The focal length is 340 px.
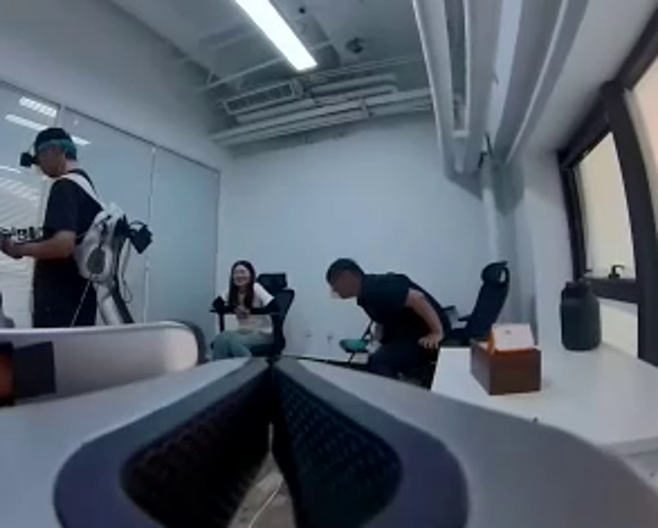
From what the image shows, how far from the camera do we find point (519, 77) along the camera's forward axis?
5.062 feet

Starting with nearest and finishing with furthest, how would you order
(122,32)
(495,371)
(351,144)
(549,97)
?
(495,371), (549,97), (122,32), (351,144)

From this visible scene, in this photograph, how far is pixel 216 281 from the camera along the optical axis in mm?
4133

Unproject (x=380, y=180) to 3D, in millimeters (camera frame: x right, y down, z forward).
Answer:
(580, -896, 3636)

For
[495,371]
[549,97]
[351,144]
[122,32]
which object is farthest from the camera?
[351,144]

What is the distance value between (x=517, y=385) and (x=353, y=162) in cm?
328.8

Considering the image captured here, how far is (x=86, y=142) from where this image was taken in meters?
2.335

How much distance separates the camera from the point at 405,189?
3.560 metres

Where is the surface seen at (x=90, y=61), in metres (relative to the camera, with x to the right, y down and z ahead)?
(-2.133, -1.765, 2.217)

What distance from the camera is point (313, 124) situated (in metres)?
3.603

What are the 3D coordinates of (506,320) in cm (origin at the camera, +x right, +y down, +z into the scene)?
(165.2, 55.8, 309.5)

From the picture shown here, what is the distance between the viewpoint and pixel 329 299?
3.807 metres

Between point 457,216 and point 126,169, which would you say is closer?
point 126,169

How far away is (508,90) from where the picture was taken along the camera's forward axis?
1696mm

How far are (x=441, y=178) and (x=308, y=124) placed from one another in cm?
158.0

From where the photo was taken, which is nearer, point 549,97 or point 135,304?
point 549,97

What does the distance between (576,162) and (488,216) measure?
1.042 metres

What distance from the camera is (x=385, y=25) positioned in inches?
105.87

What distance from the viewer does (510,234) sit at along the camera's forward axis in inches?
120.44

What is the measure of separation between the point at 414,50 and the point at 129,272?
356.3 centimetres

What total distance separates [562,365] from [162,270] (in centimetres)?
334.5

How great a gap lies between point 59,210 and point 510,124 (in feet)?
9.257

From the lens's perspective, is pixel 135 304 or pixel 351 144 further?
pixel 351 144
